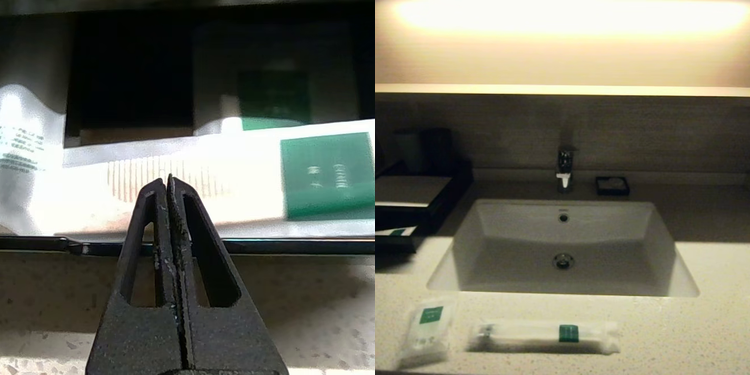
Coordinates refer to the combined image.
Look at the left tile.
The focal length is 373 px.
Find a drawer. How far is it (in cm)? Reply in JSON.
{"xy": [129, 74], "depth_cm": 16.0}
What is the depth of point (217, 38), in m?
0.15
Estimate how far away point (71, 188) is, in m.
0.14
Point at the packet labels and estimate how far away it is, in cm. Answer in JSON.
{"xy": [330, 173], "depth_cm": 12.0}
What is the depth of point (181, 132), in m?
0.16
